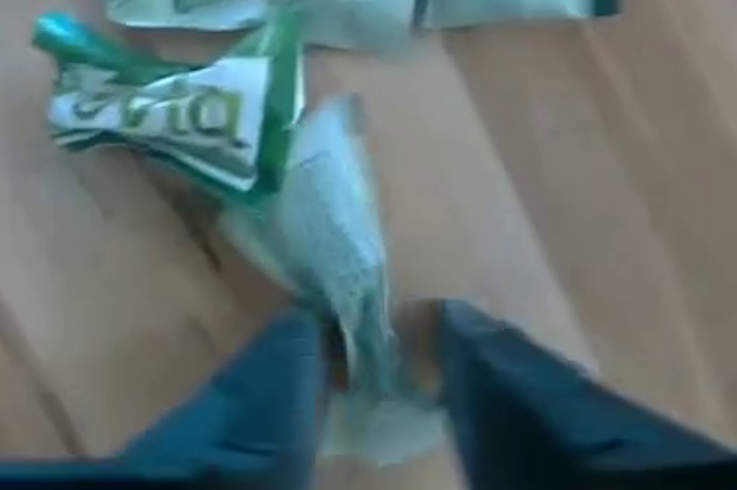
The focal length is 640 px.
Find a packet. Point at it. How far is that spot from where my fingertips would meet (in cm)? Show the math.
Where the fingertips would meet: pixel (389, 321), depth ≈ 10.9 cm
Packet: pixel (207, 115), depth ≈ 9.6 cm
Ahead = object depth - fingertip depth = 9.6 - 10.9 = -1.3 cm
Right of the fingertips ≈ -2.8 cm
Down from the fingertips ≈ -3.3 cm
Straight-line distance = √(ahead² + right² + down²) = √((-1.3)² + (-2.8)² + (-3.3)²) = 4.5 cm
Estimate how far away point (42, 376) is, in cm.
11.8
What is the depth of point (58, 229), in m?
0.115
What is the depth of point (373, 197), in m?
0.109
